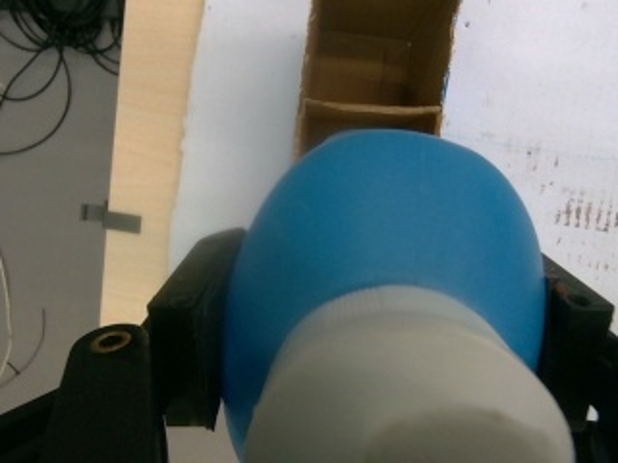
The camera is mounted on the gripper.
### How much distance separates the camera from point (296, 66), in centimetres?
44.8

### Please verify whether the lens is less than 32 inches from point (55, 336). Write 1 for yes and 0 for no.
0

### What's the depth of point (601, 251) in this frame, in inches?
18.0

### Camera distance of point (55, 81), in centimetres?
111.2

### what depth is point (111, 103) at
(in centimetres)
111.6

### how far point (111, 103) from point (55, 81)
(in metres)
0.156

